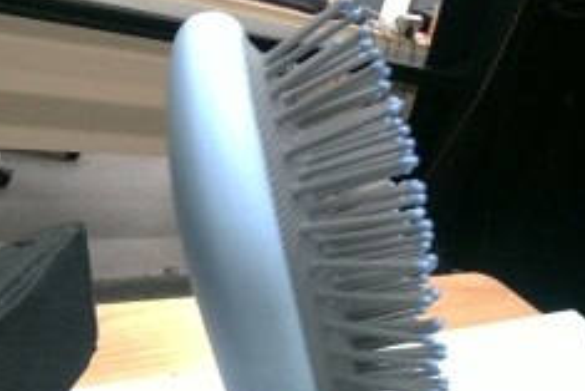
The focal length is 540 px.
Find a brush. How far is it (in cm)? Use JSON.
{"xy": [304, 227], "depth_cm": 8.2}
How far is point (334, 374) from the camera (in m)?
0.081
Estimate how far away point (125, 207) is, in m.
1.799
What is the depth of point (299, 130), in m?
0.081
